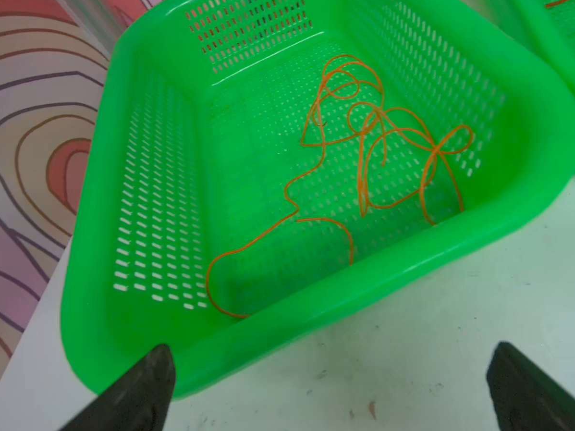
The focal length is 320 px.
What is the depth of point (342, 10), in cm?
37.5
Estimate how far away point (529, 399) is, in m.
0.077
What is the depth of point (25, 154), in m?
0.353
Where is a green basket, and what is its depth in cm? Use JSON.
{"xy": [218, 62], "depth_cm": 38.8}
